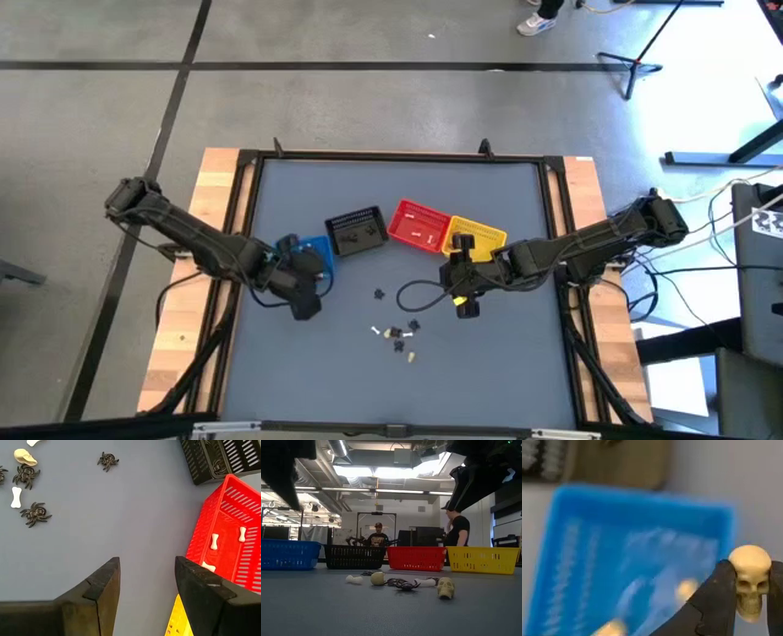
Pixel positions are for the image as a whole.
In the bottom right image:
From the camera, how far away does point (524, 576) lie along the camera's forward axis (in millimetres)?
271

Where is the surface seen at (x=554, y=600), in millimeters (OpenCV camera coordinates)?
(-60, 39, 210)

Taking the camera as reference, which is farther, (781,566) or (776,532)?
(776,532)

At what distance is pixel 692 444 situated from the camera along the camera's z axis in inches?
9.36

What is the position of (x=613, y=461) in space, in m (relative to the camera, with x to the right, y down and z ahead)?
(-0.030, -0.061, 0.255)

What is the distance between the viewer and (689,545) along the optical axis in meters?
0.225

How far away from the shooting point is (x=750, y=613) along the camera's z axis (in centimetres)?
10.0

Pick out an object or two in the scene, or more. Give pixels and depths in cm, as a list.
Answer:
- blue basket [628,579]: 24.1 cm
- small cream skull [751,579]: 9.4 cm

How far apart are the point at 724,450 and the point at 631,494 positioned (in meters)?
0.089

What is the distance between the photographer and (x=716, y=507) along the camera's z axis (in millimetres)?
169

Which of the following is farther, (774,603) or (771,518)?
(771,518)

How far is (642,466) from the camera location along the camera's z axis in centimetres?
24.6

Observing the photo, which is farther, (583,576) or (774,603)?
(583,576)

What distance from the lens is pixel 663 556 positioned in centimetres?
23.3

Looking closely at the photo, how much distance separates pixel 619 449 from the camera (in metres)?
0.254

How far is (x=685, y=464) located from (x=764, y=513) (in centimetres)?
7.2

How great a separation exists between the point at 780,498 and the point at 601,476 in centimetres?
14.2

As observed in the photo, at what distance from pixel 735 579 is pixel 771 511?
143 millimetres
